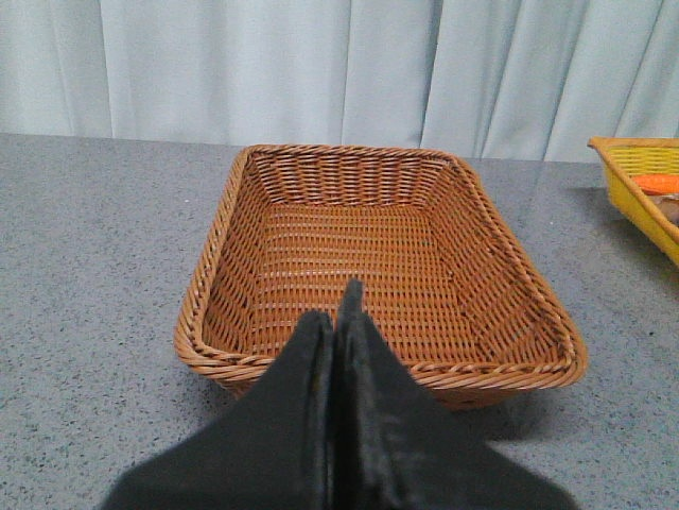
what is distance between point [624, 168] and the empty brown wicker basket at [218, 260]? 50.0cm
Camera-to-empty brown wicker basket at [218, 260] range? 36.7cm
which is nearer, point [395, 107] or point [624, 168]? point [624, 168]
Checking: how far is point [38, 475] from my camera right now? 28.6cm
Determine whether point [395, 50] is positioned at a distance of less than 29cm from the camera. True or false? false
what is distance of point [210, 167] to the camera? 66.6cm
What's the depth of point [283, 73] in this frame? 69.7cm
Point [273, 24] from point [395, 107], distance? 19.3cm
